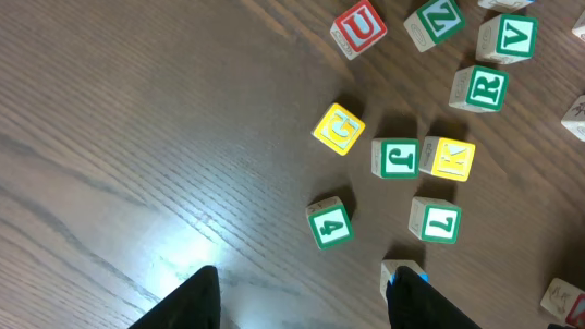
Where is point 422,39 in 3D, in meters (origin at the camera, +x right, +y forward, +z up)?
(0.102, 0.273, 0.098)

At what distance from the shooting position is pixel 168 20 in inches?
11.28

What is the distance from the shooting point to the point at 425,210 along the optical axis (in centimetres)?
27.5

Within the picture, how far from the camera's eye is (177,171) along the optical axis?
0.984 feet

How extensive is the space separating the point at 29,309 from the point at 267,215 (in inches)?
8.81

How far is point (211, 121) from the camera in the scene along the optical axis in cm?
29.5

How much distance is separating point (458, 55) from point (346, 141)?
124 millimetres

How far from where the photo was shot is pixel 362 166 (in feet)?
0.986

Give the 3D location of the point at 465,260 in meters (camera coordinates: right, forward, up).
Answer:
(0.155, 0.311, -0.086)

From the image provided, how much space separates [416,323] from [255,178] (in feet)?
0.790

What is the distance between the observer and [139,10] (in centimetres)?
28.6

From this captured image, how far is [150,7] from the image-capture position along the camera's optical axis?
0.286 metres

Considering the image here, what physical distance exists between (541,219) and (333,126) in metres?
0.210

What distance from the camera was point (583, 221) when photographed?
308 millimetres

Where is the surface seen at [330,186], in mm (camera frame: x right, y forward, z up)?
(33, 302, -19)

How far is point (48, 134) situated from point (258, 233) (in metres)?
0.193

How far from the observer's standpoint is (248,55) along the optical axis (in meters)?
0.290

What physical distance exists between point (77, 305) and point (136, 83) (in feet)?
0.656
